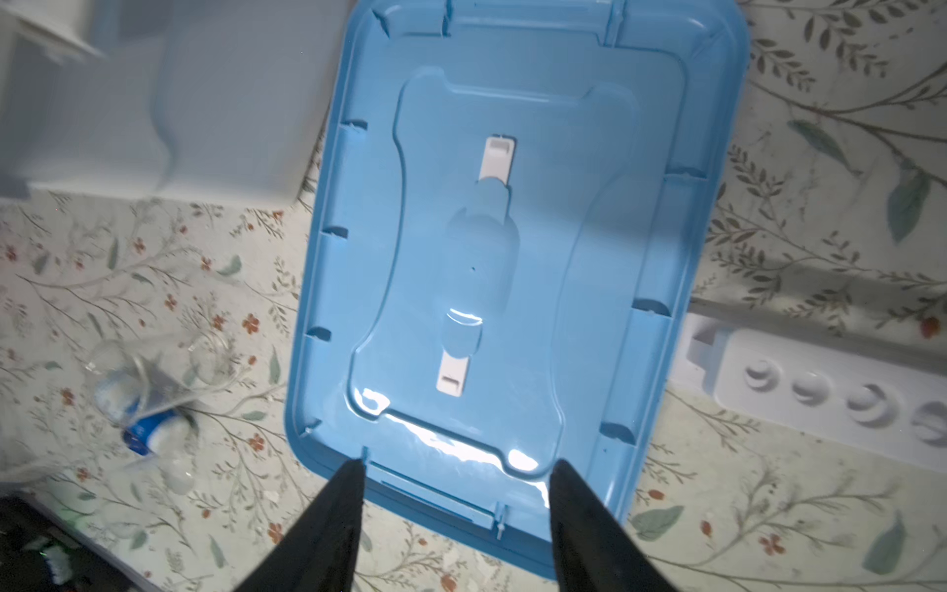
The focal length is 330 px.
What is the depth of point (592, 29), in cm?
20.1
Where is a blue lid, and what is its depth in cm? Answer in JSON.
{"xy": [590, 205], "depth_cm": 20.5}
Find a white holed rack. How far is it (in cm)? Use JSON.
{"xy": [820, 395], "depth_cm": 14.5}
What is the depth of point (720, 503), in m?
0.197
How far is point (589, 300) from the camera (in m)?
0.207
